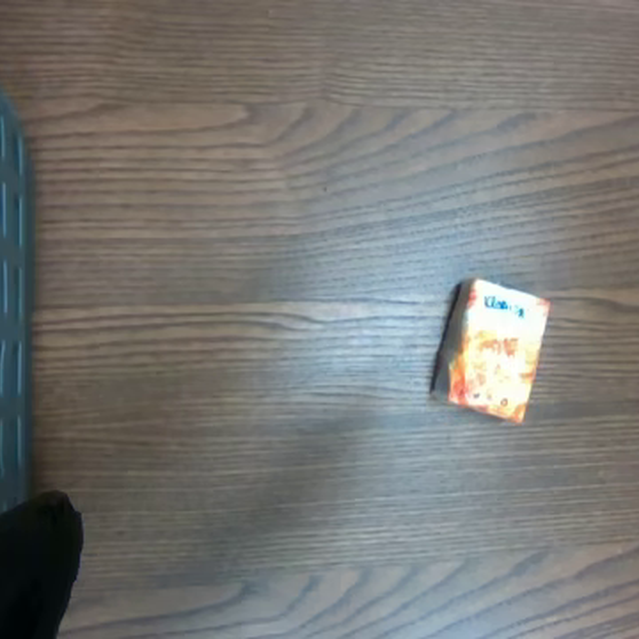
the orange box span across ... 2.3 inches
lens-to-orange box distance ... 13.2 inches
